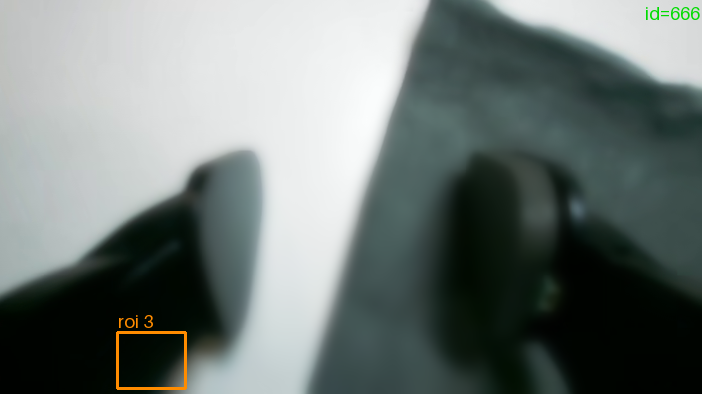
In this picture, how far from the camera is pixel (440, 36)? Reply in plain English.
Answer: Maybe 128 mm.
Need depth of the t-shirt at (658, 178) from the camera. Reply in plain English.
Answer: 121 mm or so.
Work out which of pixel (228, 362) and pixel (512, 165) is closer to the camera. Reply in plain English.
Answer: I'd say pixel (512, 165).
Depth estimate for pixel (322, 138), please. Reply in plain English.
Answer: Roughly 126 mm from the viewpoint.
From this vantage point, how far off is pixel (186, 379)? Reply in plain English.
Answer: 113 mm or so.
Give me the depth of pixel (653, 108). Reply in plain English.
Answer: The camera is 122 mm from pixel (653, 108).
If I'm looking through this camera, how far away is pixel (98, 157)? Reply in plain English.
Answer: Maybe 129 mm.
